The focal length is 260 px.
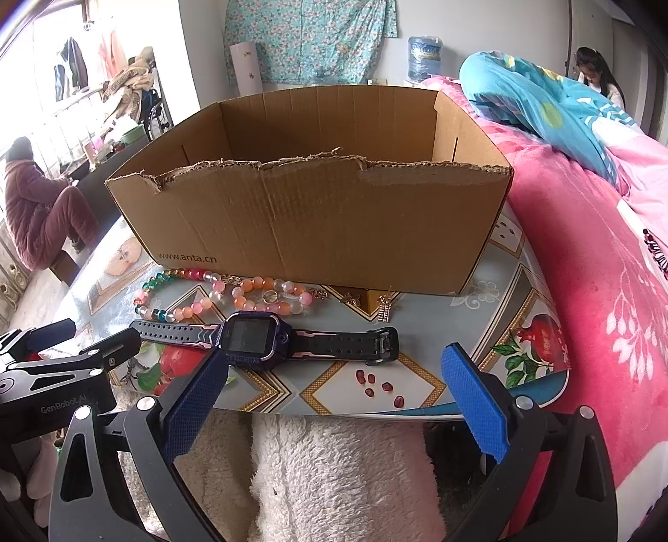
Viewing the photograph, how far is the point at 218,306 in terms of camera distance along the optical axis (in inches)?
8.02

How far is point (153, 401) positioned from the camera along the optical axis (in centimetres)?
6.1

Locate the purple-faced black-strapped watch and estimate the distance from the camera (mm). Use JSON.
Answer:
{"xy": [266, 340], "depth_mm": 166}

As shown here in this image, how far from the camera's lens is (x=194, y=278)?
0.221 m

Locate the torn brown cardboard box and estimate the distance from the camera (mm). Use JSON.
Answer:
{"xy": [309, 224], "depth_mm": 161}

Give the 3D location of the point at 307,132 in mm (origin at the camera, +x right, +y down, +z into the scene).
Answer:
(-36, -190, 323)

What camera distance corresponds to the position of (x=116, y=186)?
0.515ft

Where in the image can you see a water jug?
[425, 58]

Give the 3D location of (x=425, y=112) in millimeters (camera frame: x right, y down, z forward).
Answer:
(113, -197, 268)

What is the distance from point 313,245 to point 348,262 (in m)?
0.027

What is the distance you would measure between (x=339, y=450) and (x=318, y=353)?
68mm

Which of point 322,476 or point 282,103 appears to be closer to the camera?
point 322,476

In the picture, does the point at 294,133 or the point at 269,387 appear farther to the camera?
the point at 294,133

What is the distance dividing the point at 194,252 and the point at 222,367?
14.0 centimetres

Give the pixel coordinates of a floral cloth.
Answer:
(311,35)

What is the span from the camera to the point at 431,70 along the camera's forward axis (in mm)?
1400

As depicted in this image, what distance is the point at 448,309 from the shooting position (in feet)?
0.616

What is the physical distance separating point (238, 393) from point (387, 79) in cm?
228.2

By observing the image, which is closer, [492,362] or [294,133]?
[492,362]

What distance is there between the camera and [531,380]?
0.443 feet

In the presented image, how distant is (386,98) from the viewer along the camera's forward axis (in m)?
0.268
